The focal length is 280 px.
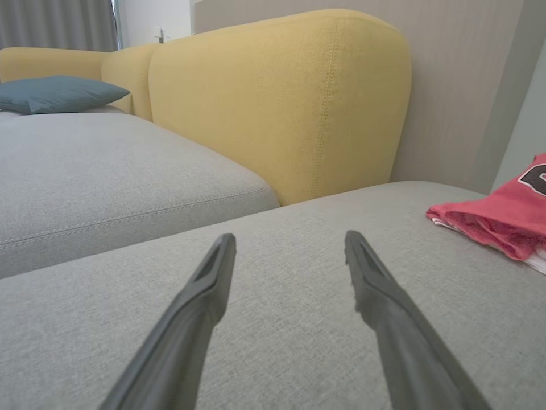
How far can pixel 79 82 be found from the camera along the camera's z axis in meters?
1.388

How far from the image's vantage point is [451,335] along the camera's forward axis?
6.62 inches

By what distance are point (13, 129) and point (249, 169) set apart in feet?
2.402

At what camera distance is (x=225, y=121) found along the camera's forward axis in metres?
0.785

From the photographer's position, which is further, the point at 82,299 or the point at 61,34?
the point at 61,34

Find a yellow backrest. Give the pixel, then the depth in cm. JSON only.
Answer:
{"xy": [277, 102], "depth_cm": 59.5}

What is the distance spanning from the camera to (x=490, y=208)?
0.280 meters

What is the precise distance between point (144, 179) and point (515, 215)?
0.525 metres

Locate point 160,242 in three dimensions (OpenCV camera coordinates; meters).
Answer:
(-0.113, 0.038, 0.284)

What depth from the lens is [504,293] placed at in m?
0.209

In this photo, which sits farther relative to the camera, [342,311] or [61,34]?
[61,34]

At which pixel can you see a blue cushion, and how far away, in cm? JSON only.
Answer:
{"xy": [49, 94], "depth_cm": 120.3}

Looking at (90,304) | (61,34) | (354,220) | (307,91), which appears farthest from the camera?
(61,34)

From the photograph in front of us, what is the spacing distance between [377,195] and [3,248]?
1.686 ft

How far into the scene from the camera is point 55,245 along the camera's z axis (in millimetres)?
366

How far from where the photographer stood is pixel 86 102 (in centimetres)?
131.2

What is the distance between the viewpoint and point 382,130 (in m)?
0.613

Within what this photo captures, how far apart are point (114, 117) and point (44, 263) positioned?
96.6cm

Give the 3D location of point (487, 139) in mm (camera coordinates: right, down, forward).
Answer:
(480, -148, 592)
